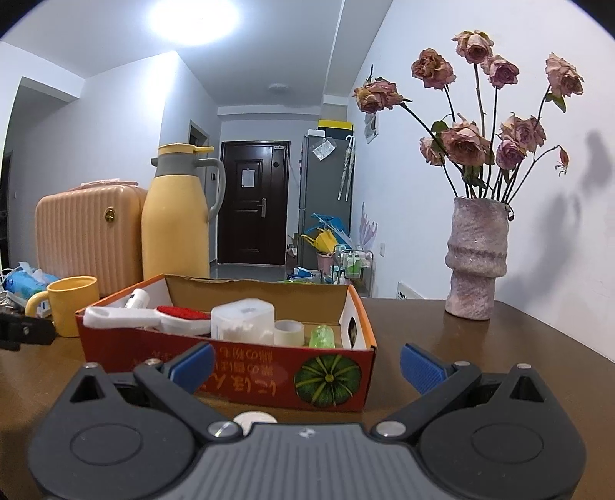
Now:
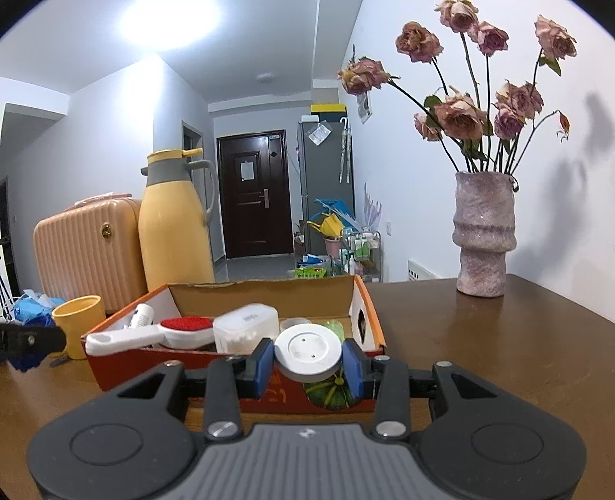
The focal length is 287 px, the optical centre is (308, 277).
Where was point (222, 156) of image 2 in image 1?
[225, 161]
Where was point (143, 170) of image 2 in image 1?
[153, 160]
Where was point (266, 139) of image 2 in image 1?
[270, 148]
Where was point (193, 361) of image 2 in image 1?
[187, 345]
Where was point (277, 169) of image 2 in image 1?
[278, 179]
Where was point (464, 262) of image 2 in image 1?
[455, 284]
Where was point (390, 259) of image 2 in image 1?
[380, 279]
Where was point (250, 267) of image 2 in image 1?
[240, 274]
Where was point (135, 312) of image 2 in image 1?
[132, 295]
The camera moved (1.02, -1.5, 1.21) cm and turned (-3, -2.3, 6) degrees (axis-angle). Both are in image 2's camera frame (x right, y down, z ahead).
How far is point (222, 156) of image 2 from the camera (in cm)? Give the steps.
In image 1: (225, 161)
Lens distortion: too large to triangulate
Estimated depth: about 437.2 cm
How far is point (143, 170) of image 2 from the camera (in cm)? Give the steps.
In image 1: (153, 160)
Lens distortion: too large to triangulate
Estimated depth: about 46.6 cm
